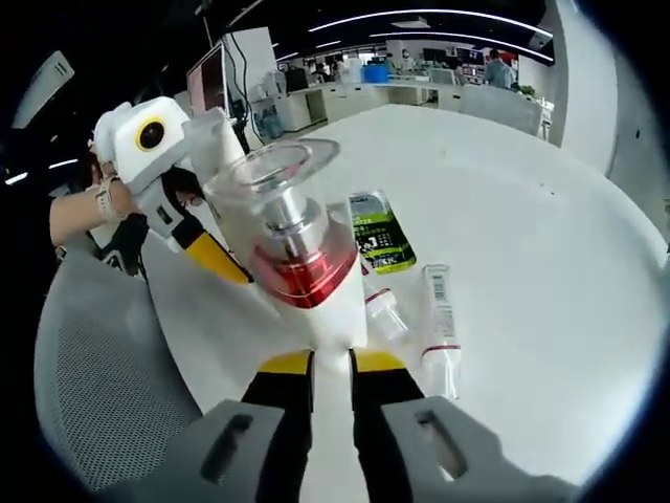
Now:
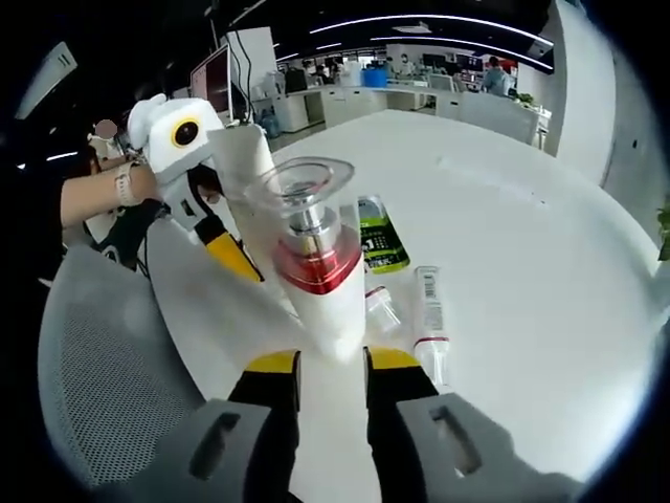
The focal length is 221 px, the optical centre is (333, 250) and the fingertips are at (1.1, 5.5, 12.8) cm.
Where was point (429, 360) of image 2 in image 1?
[439, 369]
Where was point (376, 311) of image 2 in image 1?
[379, 316]
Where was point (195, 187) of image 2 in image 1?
[172, 192]
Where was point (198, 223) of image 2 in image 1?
[175, 228]
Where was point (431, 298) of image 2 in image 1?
[442, 300]
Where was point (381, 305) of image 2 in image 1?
[386, 309]
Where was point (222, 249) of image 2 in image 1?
[203, 253]
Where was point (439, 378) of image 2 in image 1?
[450, 390]
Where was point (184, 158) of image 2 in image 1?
[155, 163]
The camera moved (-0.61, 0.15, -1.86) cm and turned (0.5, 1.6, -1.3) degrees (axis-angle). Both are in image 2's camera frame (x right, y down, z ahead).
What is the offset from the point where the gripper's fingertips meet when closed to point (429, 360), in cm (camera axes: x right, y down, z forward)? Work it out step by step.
Match in image 1: (439, 369)
Lens distortion: too large to triangulate
Estimated depth ≈ 14.7 cm
Right of the camera ≈ 7.7 cm
Down from the camera ≈ 8.7 cm
From the fingertips = (right, down, depth) - fingertips = (7.7, 8.7, 14.7) - (1.1, 5.5, 12.8) = (6.6, 3.2, 1.9) cm
Between the fingers? no
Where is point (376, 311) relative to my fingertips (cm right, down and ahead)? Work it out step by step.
Match in image 1: (379, 316)
Lens distortion: small
With the camera's turn undone = (379, 316) rotated by (-0.5, -1.6, 1.3) degrees = (371, 319)
Disparity in y = 319 - 311 = 8 px, too small to triangulate
Estimated depth ≈ 18.7 cm
Right of the camera ≈ 3.8 cm
Down from the camera ≈ 5.4 cm
From the fingertips = (right, down, depth) - fingertips = (3.8, 5.4, 18.7) - (1.1, 5.5, 12.8) = (2.7, -0.1, 5.9) cm
Between the fingers? no
